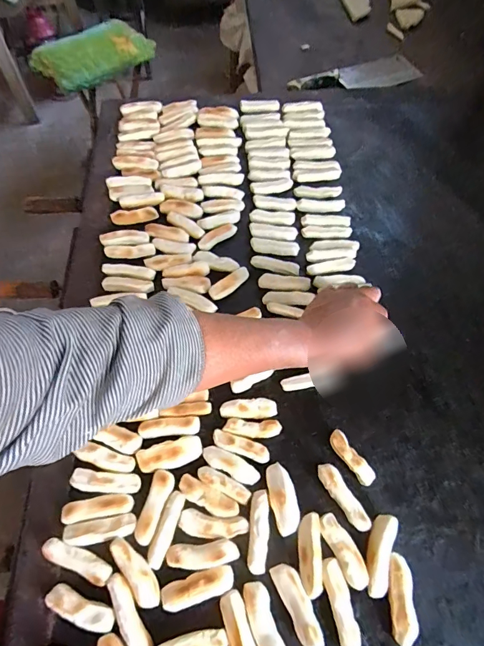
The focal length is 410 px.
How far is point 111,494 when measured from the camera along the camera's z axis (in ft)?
1.389

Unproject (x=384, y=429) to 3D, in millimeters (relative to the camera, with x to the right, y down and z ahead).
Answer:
(165, 123, 470)

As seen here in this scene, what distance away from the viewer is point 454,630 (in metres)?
0.382

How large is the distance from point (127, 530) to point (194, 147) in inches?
23.34

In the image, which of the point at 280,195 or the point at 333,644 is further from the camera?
the point at 280,195

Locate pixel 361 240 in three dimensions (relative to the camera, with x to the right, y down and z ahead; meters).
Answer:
(0.178, -0.122, 0.606)

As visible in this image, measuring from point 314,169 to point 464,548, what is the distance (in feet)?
1.836

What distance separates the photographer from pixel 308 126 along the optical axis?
28.88 inches

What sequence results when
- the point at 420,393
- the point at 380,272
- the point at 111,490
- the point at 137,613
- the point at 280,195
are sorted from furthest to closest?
the point at 280,195, the point at 380,272, the point at 420,393, the point at 111,490, the point at 137,613

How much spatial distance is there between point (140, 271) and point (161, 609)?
39.2 cm

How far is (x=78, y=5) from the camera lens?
2230 mm

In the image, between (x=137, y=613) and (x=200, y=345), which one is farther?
(x=137, y=613)

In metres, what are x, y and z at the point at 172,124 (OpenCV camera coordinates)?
(-0.128, -0.363, 0.745)

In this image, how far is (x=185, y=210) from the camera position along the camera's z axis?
0.625m

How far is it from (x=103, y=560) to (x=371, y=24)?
1.313 metres

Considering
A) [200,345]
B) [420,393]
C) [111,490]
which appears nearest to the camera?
[200,345]

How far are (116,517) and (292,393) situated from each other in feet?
0.763

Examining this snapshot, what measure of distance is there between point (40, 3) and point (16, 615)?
107.94 inches

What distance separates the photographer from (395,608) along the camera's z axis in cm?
37.4

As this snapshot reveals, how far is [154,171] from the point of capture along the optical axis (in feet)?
2.213

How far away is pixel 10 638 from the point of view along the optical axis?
1.234ft

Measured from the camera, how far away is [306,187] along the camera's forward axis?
658 mm

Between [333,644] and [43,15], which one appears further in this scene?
[43,15]
